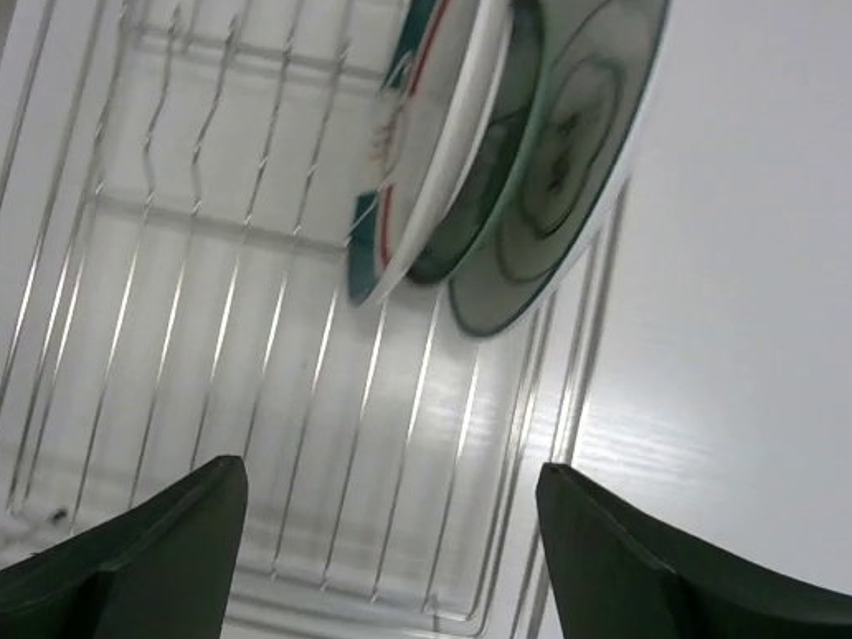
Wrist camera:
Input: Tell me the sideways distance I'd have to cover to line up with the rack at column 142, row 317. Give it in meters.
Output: left 0.154
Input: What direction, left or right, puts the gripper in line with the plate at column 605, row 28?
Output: right
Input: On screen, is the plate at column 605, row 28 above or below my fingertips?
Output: above
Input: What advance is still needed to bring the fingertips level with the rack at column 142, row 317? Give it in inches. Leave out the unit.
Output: 8.5
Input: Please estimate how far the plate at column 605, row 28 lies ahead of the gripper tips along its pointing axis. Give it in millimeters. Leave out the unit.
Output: 216
